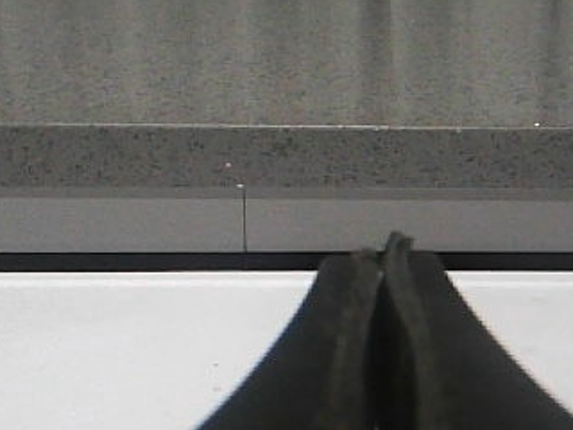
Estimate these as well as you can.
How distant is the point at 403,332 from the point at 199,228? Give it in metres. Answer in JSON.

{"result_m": 0.463}

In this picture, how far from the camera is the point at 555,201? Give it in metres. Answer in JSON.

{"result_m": 0.523}

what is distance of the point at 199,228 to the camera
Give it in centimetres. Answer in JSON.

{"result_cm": 55.8}

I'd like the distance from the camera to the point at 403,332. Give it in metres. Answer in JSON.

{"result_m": 0.100}

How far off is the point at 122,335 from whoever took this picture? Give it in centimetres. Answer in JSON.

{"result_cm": 49.6}

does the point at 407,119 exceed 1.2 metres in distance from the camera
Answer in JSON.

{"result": false}

